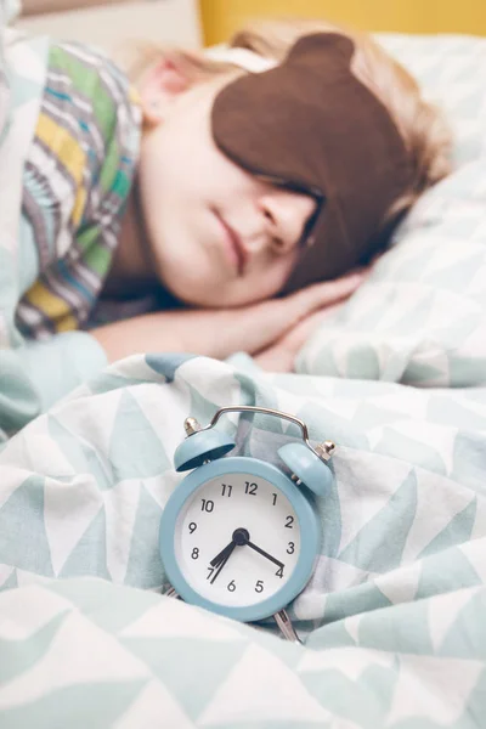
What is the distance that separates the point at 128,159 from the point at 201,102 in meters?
0.13

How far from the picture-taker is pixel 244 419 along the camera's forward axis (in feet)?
1.64

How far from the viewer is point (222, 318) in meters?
0.90

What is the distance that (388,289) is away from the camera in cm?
80

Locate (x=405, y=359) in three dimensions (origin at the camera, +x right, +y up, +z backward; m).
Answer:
(0.17, 0.01, -0.65)

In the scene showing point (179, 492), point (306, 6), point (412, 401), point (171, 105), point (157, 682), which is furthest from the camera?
point (306, 6)

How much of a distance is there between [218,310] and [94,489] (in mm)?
481

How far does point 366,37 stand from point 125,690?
1053mm

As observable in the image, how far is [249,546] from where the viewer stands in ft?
1.49

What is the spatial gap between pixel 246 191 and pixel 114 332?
0.83 ft

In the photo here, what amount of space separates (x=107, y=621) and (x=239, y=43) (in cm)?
94

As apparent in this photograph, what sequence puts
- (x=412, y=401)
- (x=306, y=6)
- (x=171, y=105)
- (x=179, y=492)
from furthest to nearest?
1. (x=306, y=6)
2. (x=171, y=105)
3. (x=412, y=401)
4. (x=179, y=492)

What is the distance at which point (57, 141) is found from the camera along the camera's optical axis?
2.34ft

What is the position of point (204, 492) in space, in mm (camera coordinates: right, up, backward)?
(-28, -94, -466)

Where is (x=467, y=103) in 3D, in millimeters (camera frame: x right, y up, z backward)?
(363, 422, -1028)

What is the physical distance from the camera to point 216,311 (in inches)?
35.8

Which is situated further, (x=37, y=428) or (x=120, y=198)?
(x=120, y=198)

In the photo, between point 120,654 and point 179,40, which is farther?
point 179,40

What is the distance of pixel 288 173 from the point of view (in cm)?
78

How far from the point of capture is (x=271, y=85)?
2.67 feet

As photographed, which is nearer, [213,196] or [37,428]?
[37,428]

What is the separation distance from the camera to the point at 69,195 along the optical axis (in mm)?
729

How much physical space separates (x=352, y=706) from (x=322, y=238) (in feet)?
2.03
